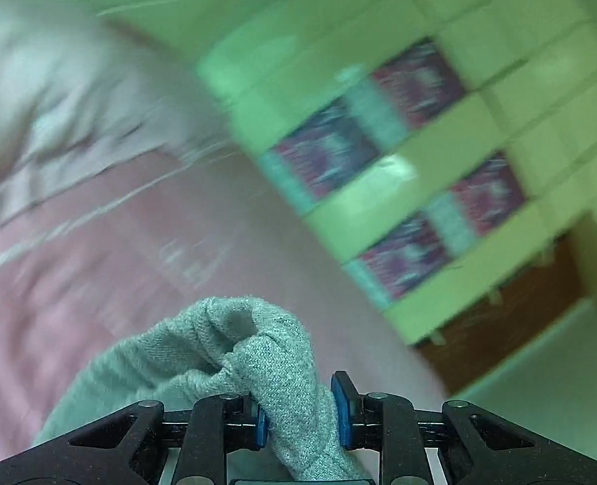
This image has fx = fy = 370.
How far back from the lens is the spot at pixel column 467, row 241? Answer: 2048 millimeters.
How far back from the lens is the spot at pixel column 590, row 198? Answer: 1945 millimeters.
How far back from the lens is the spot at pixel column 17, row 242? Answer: 233 millimeters.
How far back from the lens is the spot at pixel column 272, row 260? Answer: 729 millimeters.
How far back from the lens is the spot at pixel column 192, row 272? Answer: 455 millimeters.
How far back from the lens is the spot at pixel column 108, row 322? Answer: 275 millimeters.
